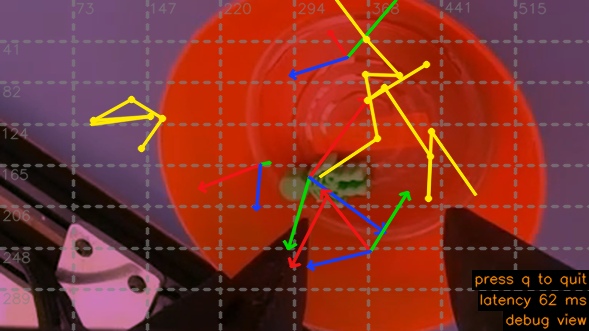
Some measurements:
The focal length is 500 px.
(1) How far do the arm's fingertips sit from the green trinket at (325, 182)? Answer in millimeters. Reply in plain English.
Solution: The Euclidean distance from the gripper fingertips to the green trinket at (325, 182) is 77mm.
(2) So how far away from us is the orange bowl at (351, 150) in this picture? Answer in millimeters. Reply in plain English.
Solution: Measured from the camera, the orange bowl at (351, 150) is 191mm away.
